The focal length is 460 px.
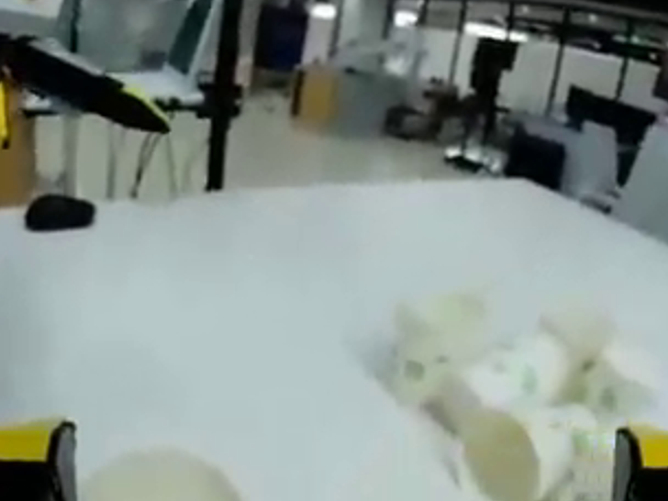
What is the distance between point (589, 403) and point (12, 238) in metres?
0.615

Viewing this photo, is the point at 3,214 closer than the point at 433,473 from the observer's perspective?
No

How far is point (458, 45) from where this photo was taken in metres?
5.455

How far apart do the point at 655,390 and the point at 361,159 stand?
4.249 m

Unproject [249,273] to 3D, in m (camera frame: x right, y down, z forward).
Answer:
(-0.092, 0.026, 0.502)

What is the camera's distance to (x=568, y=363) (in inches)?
12.27

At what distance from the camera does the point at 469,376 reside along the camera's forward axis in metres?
0.304

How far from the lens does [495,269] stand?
0.608m

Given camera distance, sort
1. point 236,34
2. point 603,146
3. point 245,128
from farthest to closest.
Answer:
point 245,128
point 603,146
point 236,34

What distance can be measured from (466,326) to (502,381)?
0.047 m

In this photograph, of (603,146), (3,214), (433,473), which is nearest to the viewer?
(433,473)

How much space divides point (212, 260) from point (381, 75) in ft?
17.187

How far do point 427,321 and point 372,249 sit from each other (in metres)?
0.301

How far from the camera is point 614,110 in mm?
4095

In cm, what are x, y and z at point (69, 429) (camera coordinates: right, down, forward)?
(-6.9, 4.8, 10.2)

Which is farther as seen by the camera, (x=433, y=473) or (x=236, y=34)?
(x=236, y=34)

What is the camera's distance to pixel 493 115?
16.091 ft

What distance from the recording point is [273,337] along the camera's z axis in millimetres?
400

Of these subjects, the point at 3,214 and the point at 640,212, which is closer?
the point at 3,214

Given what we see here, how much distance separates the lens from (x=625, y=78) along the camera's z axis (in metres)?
4.573

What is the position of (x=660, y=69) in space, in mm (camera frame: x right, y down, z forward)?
(1958, -1061, 2131)

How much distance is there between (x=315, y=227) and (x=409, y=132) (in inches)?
202.92

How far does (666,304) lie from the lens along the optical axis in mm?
572
